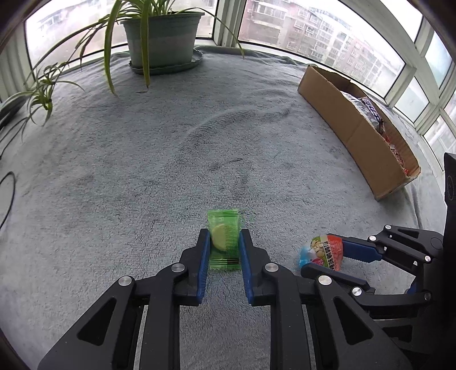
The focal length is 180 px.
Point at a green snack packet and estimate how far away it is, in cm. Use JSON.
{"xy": [224, 221], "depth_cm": 12.9}
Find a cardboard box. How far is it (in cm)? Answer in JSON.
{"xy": [317, 89], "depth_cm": 23.0}
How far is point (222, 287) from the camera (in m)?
0.11
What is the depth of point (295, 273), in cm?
12.3
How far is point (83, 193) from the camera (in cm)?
12.7
